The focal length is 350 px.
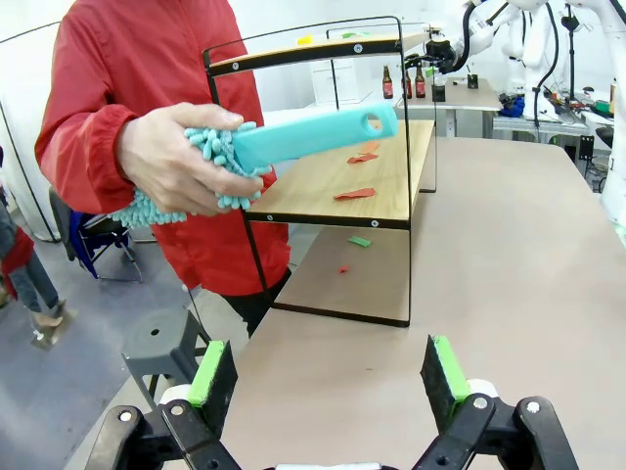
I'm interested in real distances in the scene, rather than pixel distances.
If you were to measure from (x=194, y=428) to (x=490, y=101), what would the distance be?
2.227 meters

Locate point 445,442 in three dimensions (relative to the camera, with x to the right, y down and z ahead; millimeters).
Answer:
(32, 51, 76)

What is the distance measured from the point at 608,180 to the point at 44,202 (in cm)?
388.6

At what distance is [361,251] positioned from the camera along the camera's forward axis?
60.7cm

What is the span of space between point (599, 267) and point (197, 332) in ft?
4.091

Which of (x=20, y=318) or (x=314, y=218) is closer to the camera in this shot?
(x=314, y=218)

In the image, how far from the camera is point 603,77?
2273 millimetres

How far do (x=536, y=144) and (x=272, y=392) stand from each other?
3.353 ft

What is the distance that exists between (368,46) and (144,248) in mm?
2764

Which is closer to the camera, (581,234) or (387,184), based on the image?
(387,184)

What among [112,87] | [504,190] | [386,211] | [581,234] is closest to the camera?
[386,211]

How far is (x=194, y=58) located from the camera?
475 millimetres

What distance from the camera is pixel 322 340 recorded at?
44.8 cm

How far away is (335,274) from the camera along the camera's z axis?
1.839ft

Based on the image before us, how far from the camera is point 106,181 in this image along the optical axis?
0.287 meters

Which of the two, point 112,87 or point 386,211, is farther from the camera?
point 112,87

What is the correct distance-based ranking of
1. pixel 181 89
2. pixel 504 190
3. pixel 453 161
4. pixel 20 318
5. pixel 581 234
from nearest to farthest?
pixel 181 89, pixel 581 234, pixel 504 190, pixel 453 161, pixel 20 318

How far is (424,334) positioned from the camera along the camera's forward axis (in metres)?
0.429

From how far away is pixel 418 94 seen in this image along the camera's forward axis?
203.5cm

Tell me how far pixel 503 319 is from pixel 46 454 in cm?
195.6

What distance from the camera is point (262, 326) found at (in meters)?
0.486

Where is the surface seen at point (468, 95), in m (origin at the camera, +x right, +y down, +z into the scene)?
(0.960, -0.933, 2.007)

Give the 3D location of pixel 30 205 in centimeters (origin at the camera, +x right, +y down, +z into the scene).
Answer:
(-288.7, -36.3, 272.1)
